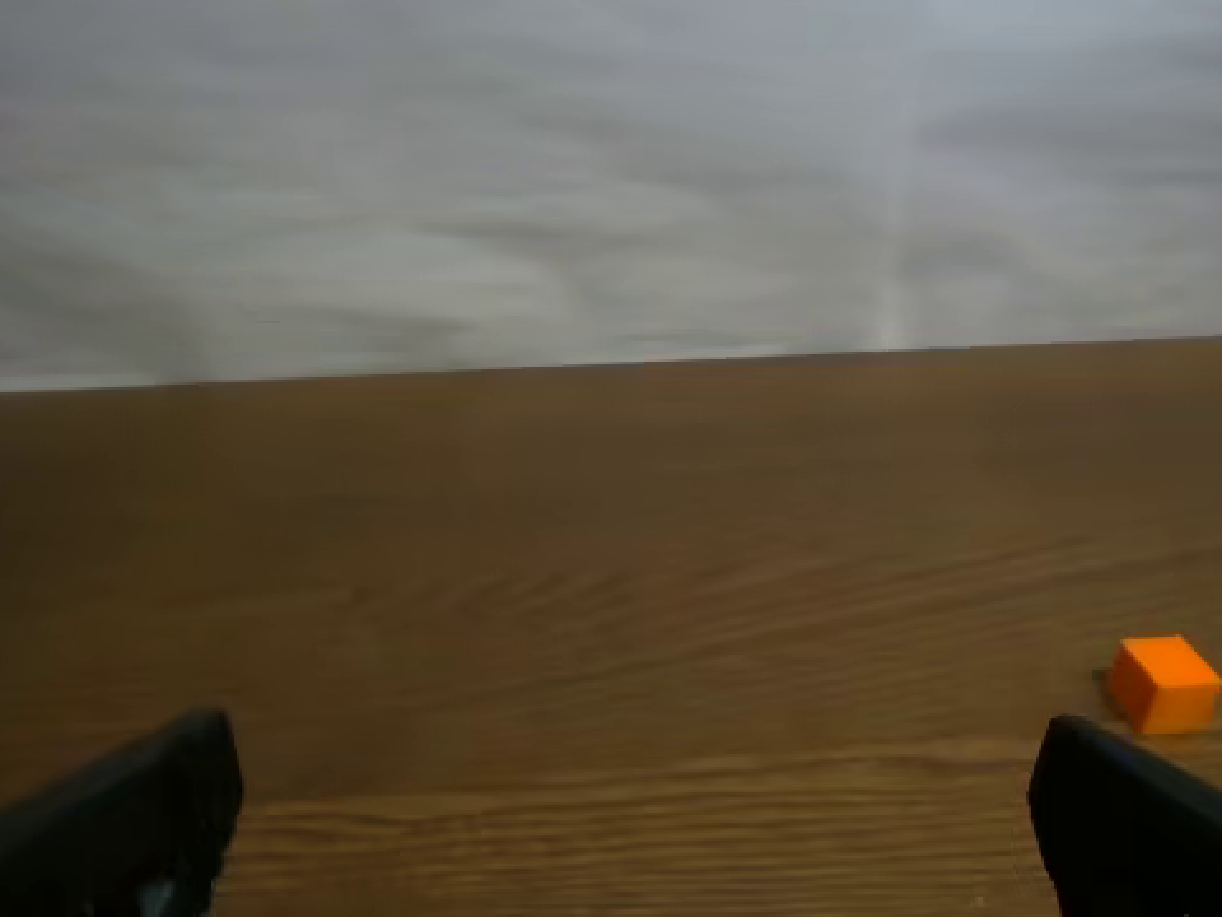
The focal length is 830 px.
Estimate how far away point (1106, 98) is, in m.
0.585
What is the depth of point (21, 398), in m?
0.606
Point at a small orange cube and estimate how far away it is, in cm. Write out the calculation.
Pixel: (1162, 676)
Edge pixels: (1165, 638), (1165, 732)
Size in pixels = 732 - 638 = 94 px
Actual size ≈ 3.6 cm
Depth = focal length · actual size / size in pixels = 830 · 3.6 / 94 = 31.8 cm
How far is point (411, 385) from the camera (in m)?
0.620
